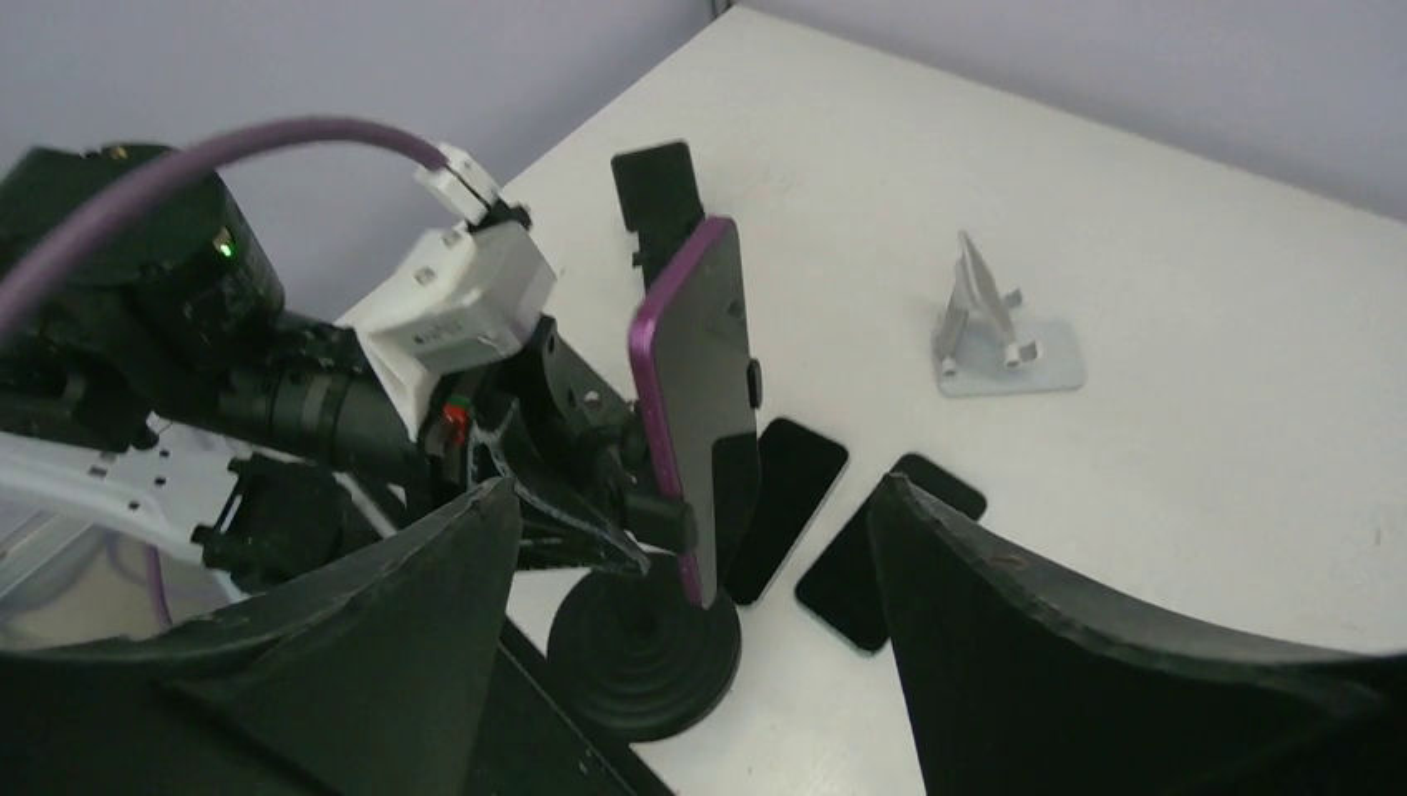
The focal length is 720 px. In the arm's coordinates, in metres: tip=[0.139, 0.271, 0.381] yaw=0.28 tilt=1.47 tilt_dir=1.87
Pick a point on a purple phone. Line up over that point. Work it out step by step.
Purple phone: pixel (691, 355)
Going straight down, the gripper lands at: (819, 750)
Offset right in the image ≈ -0.012 m
Offset up in the image ≈ 0.068 m
Image right, in the arm's axes = (cos(yaw), sin(yaw)) = (cos(0.28), sin(0.28)) = (0.961, 0.276)
Image up, in the arm's axes = (-sin(yaw), cos(yaw)) = (-0.276, 0.961)
Move = offset right × image right + offset up × image up = -0.012 × (0.961, 0.276) + 0.068 × (-0.276, 0.961) = (-0.030, 0.062) m
Target = tip + move = (0.139, 0.271) + (-0.030, 0.062) = (0.109, 0.333) m
Distance to move = √((-0.030)² + 0.062²) = 0.069 m
Lined up before moving (within 0.02 m)? 0.069 ≥ 0.02, so no
